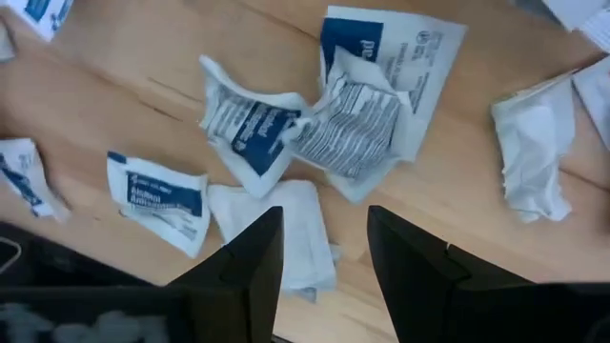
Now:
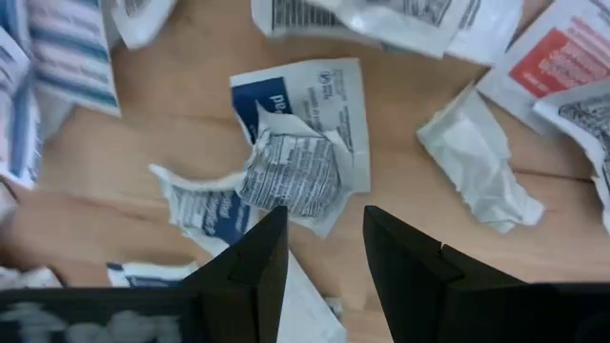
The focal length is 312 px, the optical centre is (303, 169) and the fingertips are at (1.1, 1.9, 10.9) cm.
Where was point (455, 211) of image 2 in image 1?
[488, 192]
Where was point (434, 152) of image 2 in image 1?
[500, 129]
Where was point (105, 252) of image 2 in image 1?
[107, 139]
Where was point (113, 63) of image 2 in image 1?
out of view
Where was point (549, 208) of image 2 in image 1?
[574, 210]
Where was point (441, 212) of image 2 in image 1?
[474, 191]
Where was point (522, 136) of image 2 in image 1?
[587, 138]
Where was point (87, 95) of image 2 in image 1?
out of view
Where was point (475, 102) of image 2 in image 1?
[563, 91]
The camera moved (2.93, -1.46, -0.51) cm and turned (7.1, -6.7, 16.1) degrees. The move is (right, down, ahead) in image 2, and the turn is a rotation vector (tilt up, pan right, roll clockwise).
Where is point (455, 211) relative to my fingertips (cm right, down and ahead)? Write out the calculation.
Match in image 1: (488, 192)
Lens distortion: small
Without the rotation = (488, 192) rotated by (-7.1, 6.7, -16.1) degrees = (547, 172)
Parallax in x = 547 - 455 = 92 px
Pixels from centre = 547 - 303 = 244 px
Depth = (focal length × move right - pixels from centre × move ahead) / parallax = (312 × 2.93 - 244 × (-0.51)) / 92 = (914.16 - (-124.44)) / 92 = 1038.6 / 92 = 11.3 cm
Right of the camera = (x - centre x) × depth / focal length = (455 - 303) × 11.3 / 312 = 5.5 cm
Down from the camera = (y - centre y) × depth / focal length = (211 - 169) × 11.3 / 312 = 1.5 cm
From the fingertips = (right, down, depth) - fingertips = (5.5, 1.5, 11.3) - (1.1, 1.9, 10.9) = (4.4, -0.4, 0.4) cm
Would closing now pinch that exact spot? maybe
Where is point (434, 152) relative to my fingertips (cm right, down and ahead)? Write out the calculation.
Match in image 1: (500, 129)
Lens distortion: small
Without the rotation = (500, 129) rotated by (-7.1, 6.7, -16.1) degrees = (535, 104)
Parallax in x = 535 - 434 = 101 px
Pixels from centre = 535 - 303 = 232 px
Depth = (focal length × move right - pixels from centre × move ahead) / parallax = (312 × 2.93 - 232 × (-0.51)) / 101 = (914.16 - (-118.32)) / 101 = 1032.48 / 101 = 10.2 cm
Right of the camera = (x - centre x) × depth / focal length = (434 - 303) × 10.2 / 312 = 4.3 cm
Down from the camera = (y - centre y) × depth / focal length = (152 - 169) × 10.2 / 312 = -0.6 cm
From the fingertips = (right, down, depth) - fingertips = (4.3, -0.6, 10.2) - (1.1, 1.9, 10.9) = (3.2, -2.5, -0.7) cm
Would closing now pinch that exact spot? no
